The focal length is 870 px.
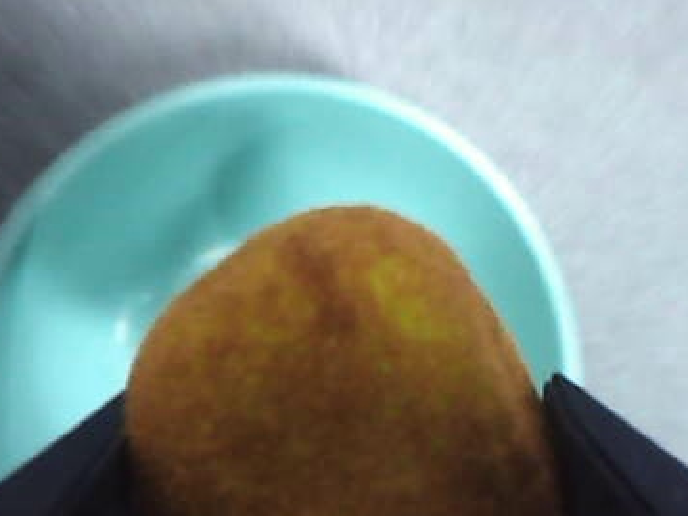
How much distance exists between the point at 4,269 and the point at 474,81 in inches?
5.38

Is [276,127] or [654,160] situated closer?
[276,127]

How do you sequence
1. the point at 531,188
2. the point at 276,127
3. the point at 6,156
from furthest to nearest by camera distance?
1. the point at 531,188
2. the point at 6,156
3. the point at 276,127

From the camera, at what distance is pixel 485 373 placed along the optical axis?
0.10 m

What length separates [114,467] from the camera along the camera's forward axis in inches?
4.01

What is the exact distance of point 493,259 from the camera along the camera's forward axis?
19.9 cm

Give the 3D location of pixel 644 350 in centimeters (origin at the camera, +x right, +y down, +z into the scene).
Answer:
(8.6, 2.6, 25.0)

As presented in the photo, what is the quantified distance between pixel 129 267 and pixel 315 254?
0.370 ft

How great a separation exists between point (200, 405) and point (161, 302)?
0.12m

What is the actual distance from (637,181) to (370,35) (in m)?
0.09

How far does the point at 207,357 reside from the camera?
4.01 inches

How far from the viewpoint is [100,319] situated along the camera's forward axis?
208 mm

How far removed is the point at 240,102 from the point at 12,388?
7.4cm

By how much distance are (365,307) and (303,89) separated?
0.289 ft

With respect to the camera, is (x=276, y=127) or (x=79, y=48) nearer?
(x=276, y=127)

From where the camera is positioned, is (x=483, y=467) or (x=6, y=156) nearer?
(x=483, y=467)

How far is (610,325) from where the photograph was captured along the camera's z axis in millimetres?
248

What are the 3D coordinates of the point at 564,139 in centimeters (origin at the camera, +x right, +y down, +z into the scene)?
(6.4, -3.4, 24.9)

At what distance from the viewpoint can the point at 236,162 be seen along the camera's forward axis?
202 millimetres

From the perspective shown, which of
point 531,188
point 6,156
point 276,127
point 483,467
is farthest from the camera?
point 531,188

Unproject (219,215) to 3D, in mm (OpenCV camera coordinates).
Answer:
(-31, -10, 215)

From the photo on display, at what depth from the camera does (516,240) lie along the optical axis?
19.2 centimetres

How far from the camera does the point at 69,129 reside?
0.22 meters
